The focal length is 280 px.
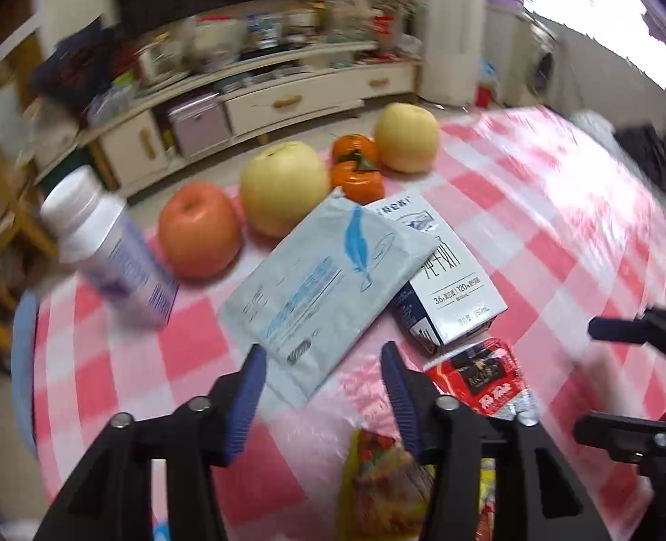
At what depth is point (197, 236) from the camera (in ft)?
0.619

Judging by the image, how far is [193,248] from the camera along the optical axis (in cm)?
19.0

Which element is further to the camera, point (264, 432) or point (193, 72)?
point (193, 72)

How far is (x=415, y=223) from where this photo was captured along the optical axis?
0.207 m

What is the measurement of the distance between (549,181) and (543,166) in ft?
0.147

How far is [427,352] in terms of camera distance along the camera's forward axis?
0.179 meters

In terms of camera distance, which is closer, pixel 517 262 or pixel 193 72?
pixel 517 262

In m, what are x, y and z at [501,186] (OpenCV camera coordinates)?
(0.210, -0.106, 0.292)

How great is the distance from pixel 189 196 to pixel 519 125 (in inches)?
23.17

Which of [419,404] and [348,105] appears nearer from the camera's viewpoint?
[419,404]

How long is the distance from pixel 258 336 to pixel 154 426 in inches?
4.83

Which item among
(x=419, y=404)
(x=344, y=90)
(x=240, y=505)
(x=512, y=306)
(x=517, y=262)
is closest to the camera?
(x=419, y=404)

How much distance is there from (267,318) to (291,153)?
125 mm

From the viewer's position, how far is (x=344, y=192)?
0.235 meters

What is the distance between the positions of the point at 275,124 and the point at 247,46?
0.432 meters

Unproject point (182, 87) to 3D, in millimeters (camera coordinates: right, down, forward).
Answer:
(-583, -728, 814)

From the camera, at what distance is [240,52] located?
90.1 centimetres

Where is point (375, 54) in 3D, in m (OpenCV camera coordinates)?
(0.237, -1.159, 1.160)

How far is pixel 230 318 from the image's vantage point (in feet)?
0.657

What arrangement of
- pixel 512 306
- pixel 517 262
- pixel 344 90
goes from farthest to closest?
1. pixel 344 90
2. pixel 517 262
3. pixel 512 306

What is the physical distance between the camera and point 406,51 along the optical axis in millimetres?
1164

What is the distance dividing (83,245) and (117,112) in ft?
3.548

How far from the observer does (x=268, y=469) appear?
0.446 feet
